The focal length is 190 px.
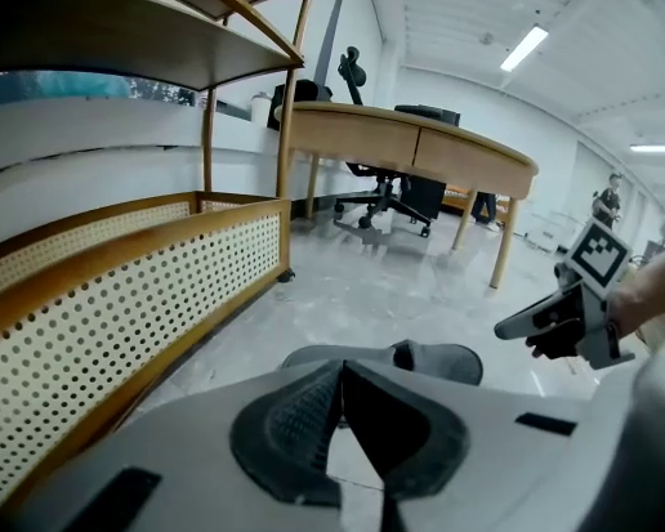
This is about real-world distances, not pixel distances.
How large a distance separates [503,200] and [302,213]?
3956 millimetres

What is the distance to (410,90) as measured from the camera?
279.1 cm

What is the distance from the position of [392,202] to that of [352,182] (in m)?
0.784

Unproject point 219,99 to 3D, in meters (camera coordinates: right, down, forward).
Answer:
(-0.446, -0.651, 0.562)

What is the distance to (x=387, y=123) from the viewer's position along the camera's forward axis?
46.2 cm

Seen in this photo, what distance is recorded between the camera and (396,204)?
1232 millimetres

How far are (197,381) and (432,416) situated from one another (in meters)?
0.290

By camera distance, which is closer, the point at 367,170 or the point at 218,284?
the point at 218,284

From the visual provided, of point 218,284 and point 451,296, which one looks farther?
point 451,296

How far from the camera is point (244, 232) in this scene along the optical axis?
10.80 inches

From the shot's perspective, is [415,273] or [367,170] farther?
[367,170]

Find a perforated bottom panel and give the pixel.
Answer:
(119, 280)

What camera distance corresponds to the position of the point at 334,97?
1.330m

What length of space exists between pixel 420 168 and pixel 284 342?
1.865 feet

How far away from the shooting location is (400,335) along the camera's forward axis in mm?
351

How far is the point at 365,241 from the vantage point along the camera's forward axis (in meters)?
0.839

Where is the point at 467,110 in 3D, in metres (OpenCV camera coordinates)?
(2.533, -2.959, 2.622)

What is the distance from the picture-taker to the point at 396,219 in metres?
1.464
